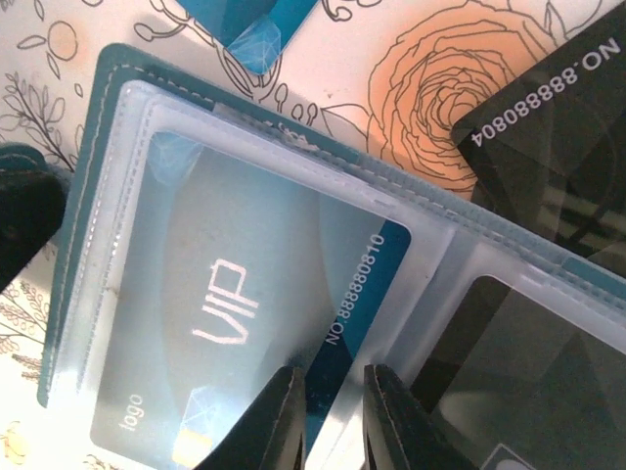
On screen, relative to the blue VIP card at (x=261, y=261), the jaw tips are lower.
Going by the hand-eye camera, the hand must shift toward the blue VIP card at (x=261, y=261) up.
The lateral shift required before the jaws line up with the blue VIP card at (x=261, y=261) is 0.6 inches to the left.
